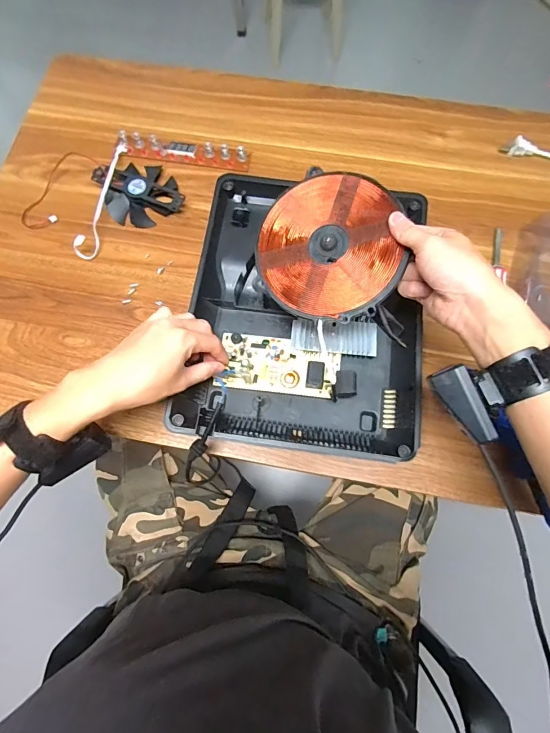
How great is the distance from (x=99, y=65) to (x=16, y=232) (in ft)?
1.104

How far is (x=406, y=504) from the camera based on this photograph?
1.952 ft

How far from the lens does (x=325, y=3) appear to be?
5.366ft

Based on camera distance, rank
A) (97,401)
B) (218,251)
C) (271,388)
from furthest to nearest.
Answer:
1. (218,251)
2. (271,388)
3. (97,401)

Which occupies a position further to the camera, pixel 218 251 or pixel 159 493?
pixel 159 493

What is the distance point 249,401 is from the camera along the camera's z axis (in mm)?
463

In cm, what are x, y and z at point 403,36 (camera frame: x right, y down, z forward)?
(55.5, -143.0, 168.7)

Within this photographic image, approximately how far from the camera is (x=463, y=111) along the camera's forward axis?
2.057ft

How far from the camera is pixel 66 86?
0.637 meters

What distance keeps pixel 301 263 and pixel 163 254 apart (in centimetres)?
23.2

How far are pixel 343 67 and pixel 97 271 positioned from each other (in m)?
1.751

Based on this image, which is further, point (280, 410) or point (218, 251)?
point (218, 251)

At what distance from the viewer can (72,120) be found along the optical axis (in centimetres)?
61.8

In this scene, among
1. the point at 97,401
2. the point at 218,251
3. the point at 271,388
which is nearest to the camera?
the point at 97,401

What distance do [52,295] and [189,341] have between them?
0.279 meters

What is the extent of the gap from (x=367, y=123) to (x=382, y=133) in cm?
2.8

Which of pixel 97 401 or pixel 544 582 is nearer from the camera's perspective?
pixel 97 401

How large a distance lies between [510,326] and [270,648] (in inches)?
12.83

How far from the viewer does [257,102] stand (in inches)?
24.31

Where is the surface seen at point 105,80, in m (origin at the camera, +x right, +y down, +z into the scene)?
(-0.281, -0.475, 0.646)

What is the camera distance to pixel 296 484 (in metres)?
1.124

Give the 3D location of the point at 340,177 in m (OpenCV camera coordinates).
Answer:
(0.070, -0.202, 0.416)

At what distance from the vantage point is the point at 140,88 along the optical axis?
0.638 m
